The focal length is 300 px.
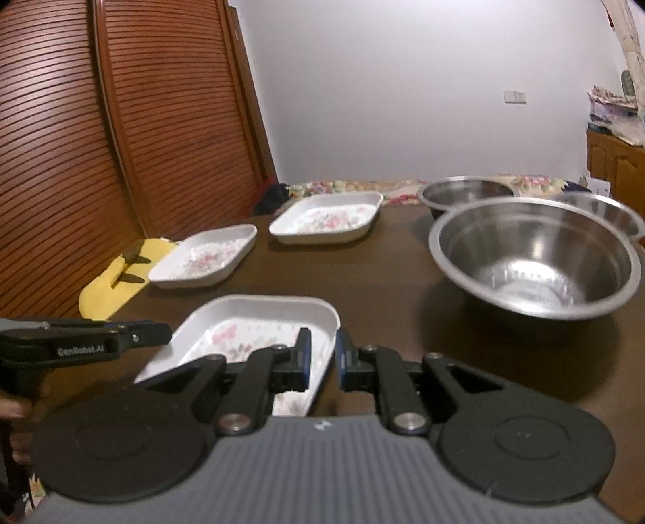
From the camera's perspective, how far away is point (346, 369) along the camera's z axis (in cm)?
9.8

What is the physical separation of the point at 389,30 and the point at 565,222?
6.749 ft

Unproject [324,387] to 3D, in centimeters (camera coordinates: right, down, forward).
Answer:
(0.0, 7.3, 16.9)

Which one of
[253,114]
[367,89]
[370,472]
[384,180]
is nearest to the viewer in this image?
[370,472]

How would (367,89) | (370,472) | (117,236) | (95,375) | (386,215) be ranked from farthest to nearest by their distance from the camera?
1. (367,89)
2. (117,236)
3. (386,215)
4. (95,375)
5. (370,472)

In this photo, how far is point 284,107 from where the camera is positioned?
210.0cm

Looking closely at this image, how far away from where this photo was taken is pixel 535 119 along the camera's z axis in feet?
4.865

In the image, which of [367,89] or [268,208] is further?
[367,89]

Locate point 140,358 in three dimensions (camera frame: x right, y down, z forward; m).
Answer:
(-0.173, 0.088, 0.234)

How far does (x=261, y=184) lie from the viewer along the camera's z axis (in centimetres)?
140.1

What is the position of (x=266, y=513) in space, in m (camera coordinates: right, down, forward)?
(-0.009, 0.039, 0.034)

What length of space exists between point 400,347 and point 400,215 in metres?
0.249

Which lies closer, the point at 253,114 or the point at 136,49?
the point at 136,49

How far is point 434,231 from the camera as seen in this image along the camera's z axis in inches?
8.37

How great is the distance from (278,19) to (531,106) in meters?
1.944

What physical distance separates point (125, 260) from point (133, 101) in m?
0.525

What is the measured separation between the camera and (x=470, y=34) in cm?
135.2

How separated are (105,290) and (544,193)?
1.567 m

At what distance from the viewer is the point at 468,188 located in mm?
364

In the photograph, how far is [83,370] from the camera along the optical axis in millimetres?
226

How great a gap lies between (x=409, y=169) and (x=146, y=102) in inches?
69.40

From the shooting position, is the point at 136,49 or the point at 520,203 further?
the point at 136,49

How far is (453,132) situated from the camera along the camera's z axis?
5.827ft
